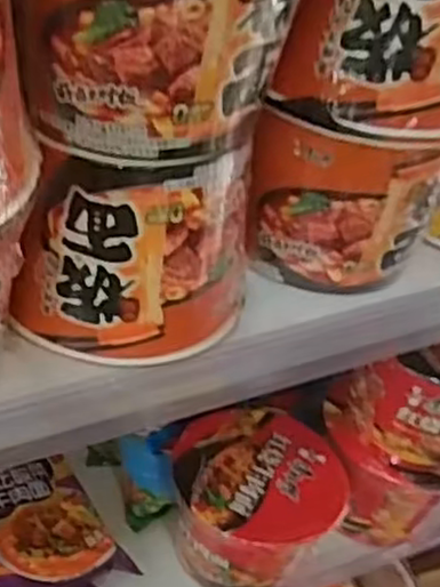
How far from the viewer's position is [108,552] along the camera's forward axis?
603 mm

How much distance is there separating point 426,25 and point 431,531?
49.2 centimetres

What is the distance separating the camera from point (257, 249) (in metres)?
0.491

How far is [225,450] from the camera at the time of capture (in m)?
0.637

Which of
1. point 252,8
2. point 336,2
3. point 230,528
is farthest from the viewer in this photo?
point 230,528

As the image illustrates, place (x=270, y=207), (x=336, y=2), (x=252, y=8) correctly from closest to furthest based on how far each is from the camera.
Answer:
(x=252, y=8) → (x=336, y=2) → (x=270, y=207)

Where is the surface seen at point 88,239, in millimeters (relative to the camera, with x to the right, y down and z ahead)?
(-62, -25, 383)

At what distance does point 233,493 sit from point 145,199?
1.006 feet

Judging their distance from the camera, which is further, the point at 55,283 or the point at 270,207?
the point at 270,207

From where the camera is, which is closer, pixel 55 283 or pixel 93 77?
pixel 93 77

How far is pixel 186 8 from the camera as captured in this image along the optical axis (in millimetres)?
318

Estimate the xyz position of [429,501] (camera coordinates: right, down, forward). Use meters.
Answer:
(0.170, 0.172, 0.675)

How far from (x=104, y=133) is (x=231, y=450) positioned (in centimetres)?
34.9

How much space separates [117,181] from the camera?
399 millimetres

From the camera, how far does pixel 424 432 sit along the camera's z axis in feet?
2.038

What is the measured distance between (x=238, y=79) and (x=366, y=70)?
7.9 cm

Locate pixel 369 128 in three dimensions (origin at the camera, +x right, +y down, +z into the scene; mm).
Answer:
(69, -76, 415)

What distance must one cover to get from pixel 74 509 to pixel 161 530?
0.102 metres

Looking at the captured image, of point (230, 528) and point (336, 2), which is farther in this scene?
point (230, 528)

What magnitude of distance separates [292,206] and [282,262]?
4.0 centimetres

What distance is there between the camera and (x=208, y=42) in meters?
0.332

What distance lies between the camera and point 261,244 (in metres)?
0.483

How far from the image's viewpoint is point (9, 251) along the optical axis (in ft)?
1.112
